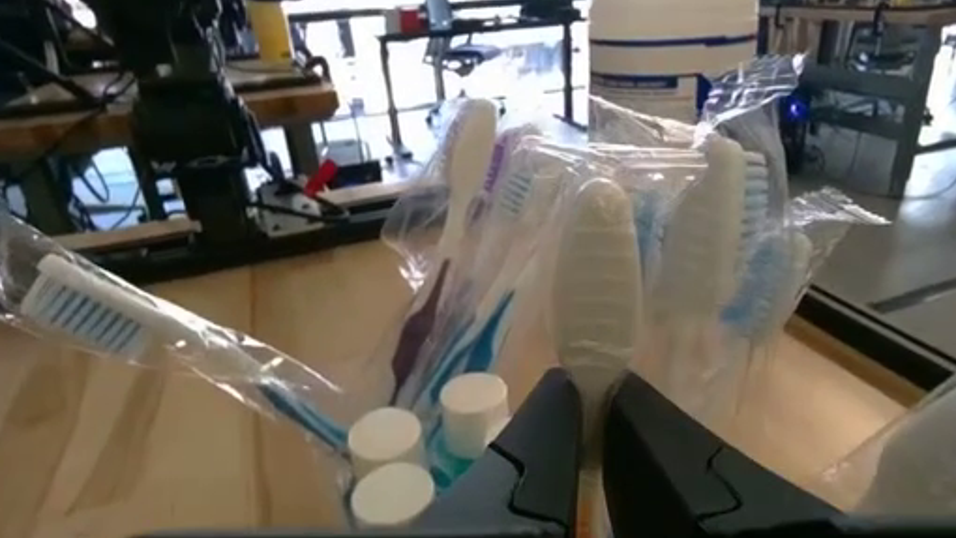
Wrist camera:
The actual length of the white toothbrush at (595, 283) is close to 5 centimetres.
